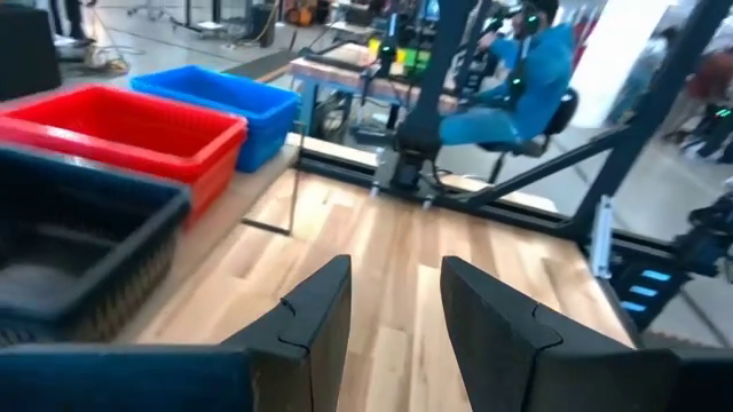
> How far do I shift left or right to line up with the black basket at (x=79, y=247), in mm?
left by 214mm
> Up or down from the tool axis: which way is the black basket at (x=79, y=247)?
down
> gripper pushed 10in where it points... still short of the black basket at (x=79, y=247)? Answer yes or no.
no
